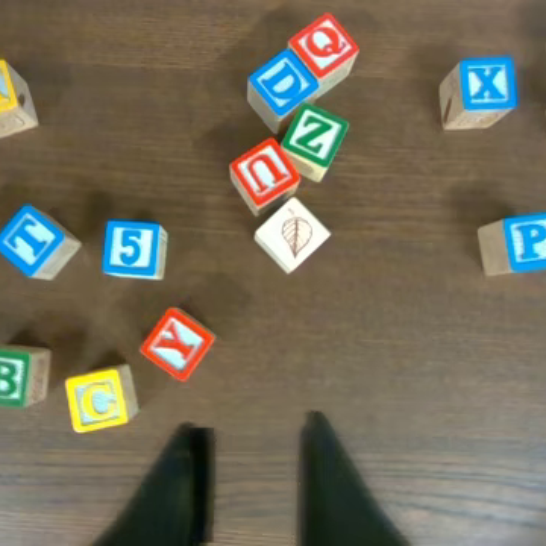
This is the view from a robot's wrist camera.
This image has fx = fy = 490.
Q1. Sweeping a ruler's edge bottom-to-top across the picture, which object does it meet first, the blue-printed cube at (135,247) or the yellow cube at (102,395)?
A1. the yellow cube

Q2. Which half of the photo could be discarded by mistake without losing the yellow cube at (102,395), right or left?
A2. right

Q3. If your eyes travel up the frame, which of the blue-printed cube at (135,247) or the red-printed block at (179,342) is the final one they meet?
A3. the blue-printed cube

